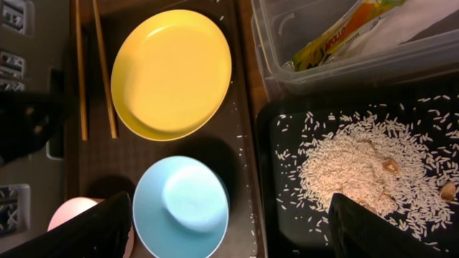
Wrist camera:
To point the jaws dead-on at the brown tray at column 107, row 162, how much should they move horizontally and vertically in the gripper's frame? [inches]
7.2 left, then 4.8 down

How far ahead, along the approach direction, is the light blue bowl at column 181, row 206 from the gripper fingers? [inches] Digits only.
6.4

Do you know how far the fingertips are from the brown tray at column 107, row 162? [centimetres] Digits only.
31.3

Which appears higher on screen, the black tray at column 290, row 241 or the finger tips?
the finger tips

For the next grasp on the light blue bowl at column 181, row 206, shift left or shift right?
left

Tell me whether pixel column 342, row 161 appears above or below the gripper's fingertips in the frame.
above

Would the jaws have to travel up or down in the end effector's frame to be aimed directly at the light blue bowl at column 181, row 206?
down

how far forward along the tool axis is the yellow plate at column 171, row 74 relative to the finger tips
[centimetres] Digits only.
26.3

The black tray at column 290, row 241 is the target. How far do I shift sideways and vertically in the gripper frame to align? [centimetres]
7.2 right, then 15.7 down

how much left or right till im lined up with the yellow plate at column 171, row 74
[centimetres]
8.3 left

